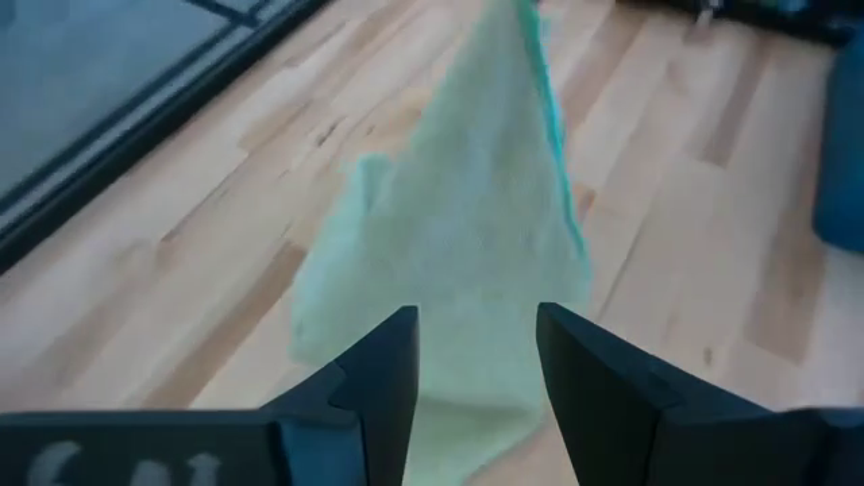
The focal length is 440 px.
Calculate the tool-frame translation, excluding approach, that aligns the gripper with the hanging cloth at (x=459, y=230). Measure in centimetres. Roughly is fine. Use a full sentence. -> The gripper should go 1 cm to the right and 6 cm down.
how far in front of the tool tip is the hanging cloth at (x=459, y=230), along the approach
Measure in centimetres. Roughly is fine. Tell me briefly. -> Looks like 25 cm.
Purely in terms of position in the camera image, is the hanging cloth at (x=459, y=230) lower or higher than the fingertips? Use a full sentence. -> In the camera image, the hanging cloth at (x=459, y=230) appears higher than the fingertips.
